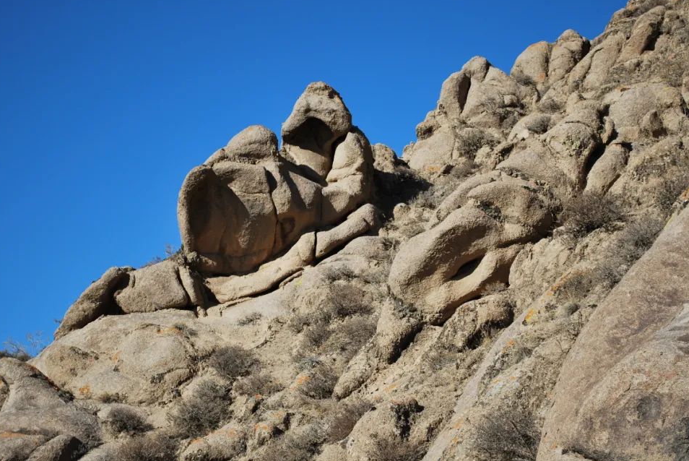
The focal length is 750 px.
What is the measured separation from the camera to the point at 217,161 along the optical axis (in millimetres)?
17539

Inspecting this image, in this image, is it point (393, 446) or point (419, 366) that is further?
point (419, 366)

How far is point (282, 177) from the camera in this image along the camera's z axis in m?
17.7

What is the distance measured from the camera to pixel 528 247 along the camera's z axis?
1119 cm

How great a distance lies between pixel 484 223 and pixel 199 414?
5970 mm

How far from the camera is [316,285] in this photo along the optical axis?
1544 cm

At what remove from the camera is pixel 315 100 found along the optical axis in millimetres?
20089

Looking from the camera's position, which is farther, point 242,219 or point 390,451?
point 242,219

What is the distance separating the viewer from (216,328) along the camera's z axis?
619 inches

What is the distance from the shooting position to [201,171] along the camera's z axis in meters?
16.6

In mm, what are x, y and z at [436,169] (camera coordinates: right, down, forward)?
(2583, -1712, 21112)

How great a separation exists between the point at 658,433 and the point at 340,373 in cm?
780

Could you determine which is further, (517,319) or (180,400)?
(180,400)

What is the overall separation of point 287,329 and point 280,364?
3.48ft

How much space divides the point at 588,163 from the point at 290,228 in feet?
24.6

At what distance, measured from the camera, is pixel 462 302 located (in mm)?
11198

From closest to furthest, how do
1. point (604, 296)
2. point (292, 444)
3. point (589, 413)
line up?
1. point (589, 413)
2. point (604, 296)
3. point (292, 444)

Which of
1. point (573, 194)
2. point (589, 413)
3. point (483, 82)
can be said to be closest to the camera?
point (589, 413)

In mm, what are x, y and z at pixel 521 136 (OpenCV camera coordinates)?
(3303, -1756, 14018)

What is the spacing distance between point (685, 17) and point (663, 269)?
1661cm

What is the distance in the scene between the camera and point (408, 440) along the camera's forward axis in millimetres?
8453

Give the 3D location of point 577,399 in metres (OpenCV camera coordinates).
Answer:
(1.80, 1.31, 5.80)

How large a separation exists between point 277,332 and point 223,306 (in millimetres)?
2214
